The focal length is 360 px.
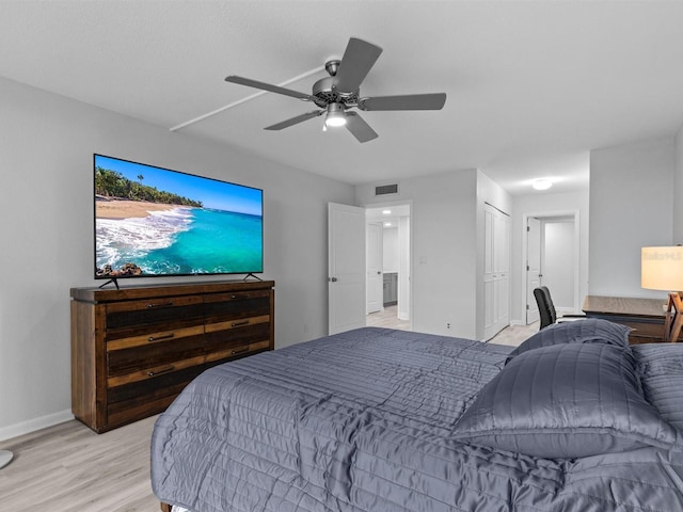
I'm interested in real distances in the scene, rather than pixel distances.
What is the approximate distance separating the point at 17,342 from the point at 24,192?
1.09m

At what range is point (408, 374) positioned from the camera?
1.76 m

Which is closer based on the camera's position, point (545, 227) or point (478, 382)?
point (478, 382)

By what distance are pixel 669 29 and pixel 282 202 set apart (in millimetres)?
3835

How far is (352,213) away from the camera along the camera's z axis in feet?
18.9

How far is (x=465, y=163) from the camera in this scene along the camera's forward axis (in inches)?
185

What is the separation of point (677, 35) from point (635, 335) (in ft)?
6.59

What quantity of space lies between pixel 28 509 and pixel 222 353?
1.67 metres

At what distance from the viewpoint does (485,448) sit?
1094 mm

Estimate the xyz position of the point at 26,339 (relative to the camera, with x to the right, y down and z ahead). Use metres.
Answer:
(-2.29, 0.61, 2.63)

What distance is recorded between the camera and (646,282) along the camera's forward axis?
8.20ft

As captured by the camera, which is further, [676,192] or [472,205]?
[472,205]

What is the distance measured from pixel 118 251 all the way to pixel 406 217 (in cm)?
593

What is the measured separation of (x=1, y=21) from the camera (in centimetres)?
192

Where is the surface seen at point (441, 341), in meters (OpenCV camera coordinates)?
(0.67, 0.58, 2.44)

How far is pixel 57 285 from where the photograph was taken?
110 inches

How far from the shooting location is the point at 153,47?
7.06 feet

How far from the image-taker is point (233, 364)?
1.95 m

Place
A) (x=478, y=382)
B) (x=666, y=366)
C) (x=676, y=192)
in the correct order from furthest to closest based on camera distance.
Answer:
1. (x=676, y=192)
2. (x=478, y=382)
3. (x=666, y=366)

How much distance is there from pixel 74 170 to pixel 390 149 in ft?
9.93

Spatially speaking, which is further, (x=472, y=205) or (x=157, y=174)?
(x=472, y=205)

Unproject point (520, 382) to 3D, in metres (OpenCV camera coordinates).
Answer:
(0.57, 0.40, 1.15)

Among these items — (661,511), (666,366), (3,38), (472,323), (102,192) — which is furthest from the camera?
(472,323)
